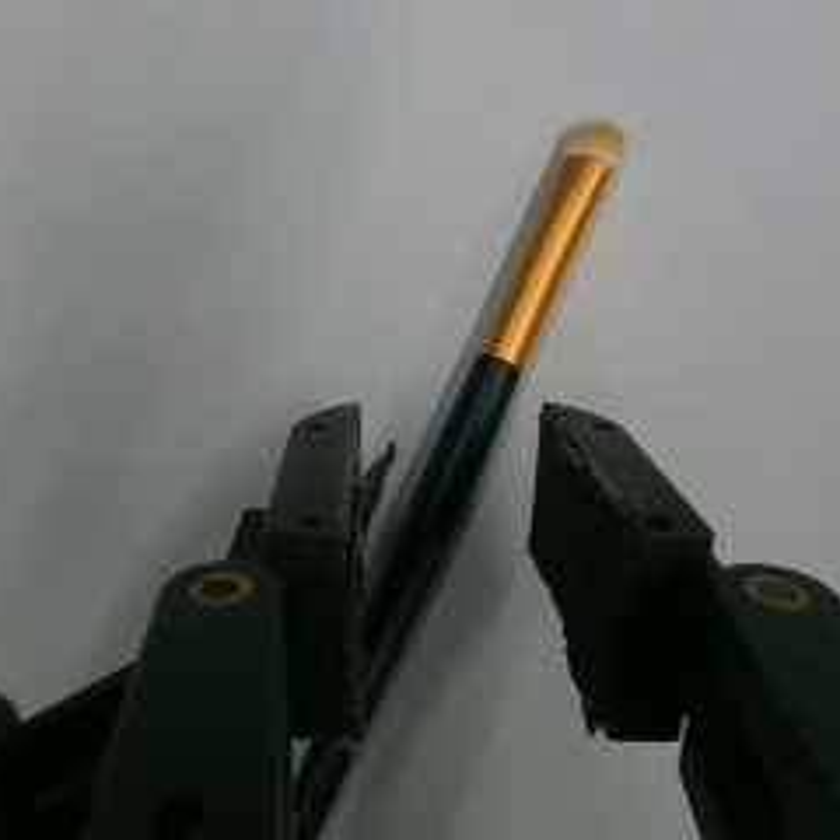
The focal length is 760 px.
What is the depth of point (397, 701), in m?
0.12
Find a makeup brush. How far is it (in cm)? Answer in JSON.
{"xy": [407, 568], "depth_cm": 11.5}
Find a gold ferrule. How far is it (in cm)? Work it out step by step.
Position in the image: (579, 180)
Edge pixels: (499, 359), (589, 157)
Size in pixels = √((589 − 499)² + (359 − 157)²) = 221 px
Real size ≈ 3.6 cm
Depth = focal length × real size / size in pixels = 760 × 3.6 / 221 = 12.4 cm
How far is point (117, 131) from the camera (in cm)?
12.2
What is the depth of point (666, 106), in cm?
12.5
